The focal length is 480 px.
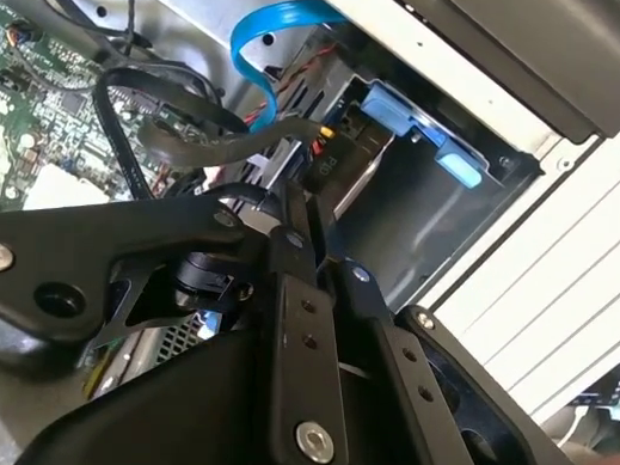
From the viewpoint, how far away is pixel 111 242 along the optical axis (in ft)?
0.28

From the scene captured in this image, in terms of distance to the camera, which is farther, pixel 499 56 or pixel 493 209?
pixel 493 209

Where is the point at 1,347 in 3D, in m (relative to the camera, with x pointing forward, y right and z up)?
(0.065, -0.044, -0.016)

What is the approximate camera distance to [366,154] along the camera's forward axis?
0.17 meters

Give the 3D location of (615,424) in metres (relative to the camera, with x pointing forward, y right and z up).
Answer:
(0.608, 0.381, -0.240)

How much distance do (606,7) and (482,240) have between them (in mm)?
78

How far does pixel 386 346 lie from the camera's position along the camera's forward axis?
0.313 feet

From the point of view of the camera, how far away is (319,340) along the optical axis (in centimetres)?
8.8

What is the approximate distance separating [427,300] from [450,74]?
0.08 m

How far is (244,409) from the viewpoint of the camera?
0.245 ft

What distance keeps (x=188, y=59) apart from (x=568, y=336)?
35.6 centimetres

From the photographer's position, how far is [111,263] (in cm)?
8.1

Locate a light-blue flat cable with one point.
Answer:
(241,37)

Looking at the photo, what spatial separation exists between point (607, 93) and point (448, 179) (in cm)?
7.4

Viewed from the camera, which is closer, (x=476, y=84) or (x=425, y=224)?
(x=476, y=84)

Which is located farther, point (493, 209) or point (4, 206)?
point (4, 206)

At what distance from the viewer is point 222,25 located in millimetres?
195

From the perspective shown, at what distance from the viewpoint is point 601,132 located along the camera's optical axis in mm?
148
